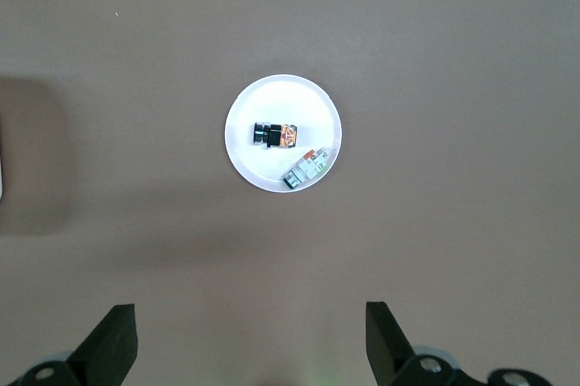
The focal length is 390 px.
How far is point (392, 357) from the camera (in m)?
0.114
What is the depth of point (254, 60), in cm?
60.9
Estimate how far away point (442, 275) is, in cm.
66.6
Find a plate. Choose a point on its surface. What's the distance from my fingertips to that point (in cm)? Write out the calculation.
Where the fingertips would meet: at (250, 310), depth ≈ 16.4 cm
Plate: at (279, 99), depth ≈ 61.5 cm
Forward = object depth − fingertip depth = 61.5 − 16.4 = 45.1 cm
Right of the fingertips ≈ 1.6 cm
Down from the fingertips ≈ -16.9 cm
Distance = √(forward² + right² + down²) = √(45.1² + 1.6² + (-16.9)²) = 48.2 cm
